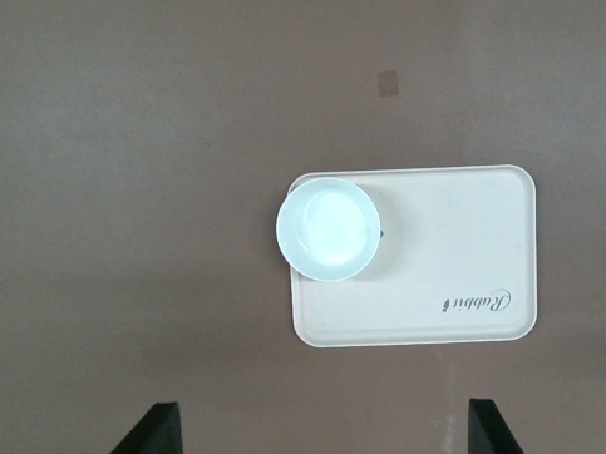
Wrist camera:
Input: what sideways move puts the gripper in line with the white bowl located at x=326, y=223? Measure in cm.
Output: 2.8 centimeters to the left
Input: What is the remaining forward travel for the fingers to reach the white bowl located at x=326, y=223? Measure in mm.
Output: 429 millimeters
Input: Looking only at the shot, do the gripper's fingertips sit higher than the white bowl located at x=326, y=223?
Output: no
